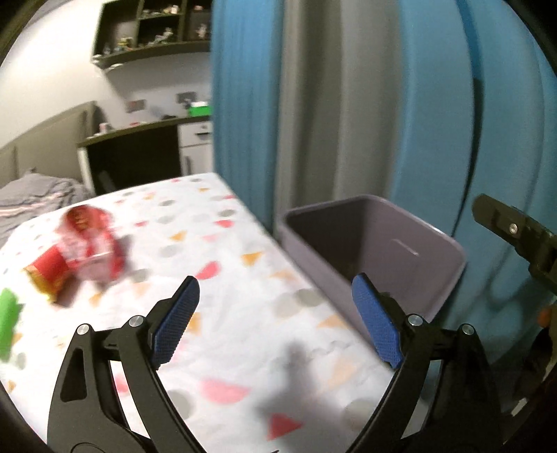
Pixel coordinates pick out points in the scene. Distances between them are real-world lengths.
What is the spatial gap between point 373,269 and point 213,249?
327mm

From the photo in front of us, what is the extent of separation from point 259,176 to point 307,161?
21.0cm

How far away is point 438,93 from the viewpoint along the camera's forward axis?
8.23 inches

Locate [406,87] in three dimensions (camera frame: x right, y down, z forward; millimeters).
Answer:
(226, -235, 263)

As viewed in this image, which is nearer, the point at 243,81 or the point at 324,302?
the point at 324,302

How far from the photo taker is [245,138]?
0.710 metres

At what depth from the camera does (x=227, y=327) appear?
18.6 centimetres

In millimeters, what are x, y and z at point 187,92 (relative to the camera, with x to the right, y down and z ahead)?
(-782, -1141, 1495)

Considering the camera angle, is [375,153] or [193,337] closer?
[193,337]

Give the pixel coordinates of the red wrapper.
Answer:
(87,251)

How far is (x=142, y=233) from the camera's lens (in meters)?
0.316

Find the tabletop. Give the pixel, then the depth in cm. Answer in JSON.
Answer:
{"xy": [243, 334], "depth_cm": 18.0}

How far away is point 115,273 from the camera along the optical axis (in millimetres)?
225

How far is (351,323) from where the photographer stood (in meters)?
0.189

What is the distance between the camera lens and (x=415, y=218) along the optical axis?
31.6cm

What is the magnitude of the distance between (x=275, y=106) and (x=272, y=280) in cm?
43.6

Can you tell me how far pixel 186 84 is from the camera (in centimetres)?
145.2

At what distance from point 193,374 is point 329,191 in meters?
0.441

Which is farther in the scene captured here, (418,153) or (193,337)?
(418,153)
